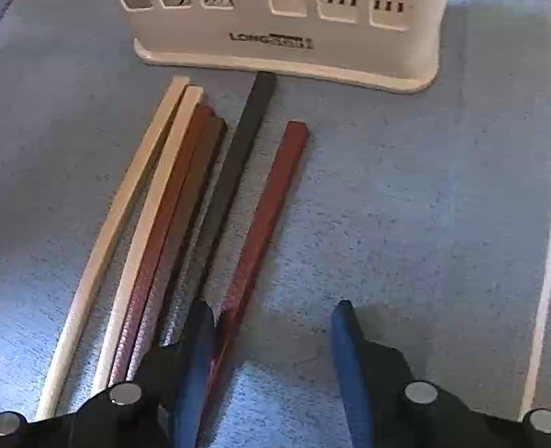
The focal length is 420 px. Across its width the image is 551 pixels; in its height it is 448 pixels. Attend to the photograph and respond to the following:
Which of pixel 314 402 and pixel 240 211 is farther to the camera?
pixel 240 211

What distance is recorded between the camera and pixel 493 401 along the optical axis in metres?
0.109

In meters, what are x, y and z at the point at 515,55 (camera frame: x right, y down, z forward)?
(0.101, -0.069, 0.145)

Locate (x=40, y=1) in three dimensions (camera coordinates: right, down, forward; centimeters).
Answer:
(-13.2, -12.3, 18.4)

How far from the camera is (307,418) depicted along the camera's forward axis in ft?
0.382

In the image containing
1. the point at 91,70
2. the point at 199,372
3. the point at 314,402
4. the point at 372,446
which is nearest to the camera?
the point at 372,446

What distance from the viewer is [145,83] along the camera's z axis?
6.59 inches

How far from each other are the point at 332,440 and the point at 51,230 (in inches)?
4.98

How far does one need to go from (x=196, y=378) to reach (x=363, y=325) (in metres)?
0.056

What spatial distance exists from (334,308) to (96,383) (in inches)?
3.32

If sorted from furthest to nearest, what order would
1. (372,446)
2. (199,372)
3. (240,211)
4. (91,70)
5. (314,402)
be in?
(91,70)
(240,211)
(314,402)
(199,372)
(372,446)

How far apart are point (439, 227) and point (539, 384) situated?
0.206 feet

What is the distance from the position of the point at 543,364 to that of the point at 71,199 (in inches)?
7.09

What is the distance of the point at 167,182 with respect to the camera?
0.147m

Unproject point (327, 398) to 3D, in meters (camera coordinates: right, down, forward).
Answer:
(0.016, 0.052, 0.118)

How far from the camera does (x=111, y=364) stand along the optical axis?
128 mm

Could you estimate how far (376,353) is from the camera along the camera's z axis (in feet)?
0.299

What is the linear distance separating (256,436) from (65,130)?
0.143 meters

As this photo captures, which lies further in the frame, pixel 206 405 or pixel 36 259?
pixel 36 259

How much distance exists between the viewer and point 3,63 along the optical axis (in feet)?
0.570

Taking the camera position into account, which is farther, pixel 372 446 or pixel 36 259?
pixel 36 259

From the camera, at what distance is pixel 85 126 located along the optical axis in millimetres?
163

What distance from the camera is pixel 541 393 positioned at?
0.106m
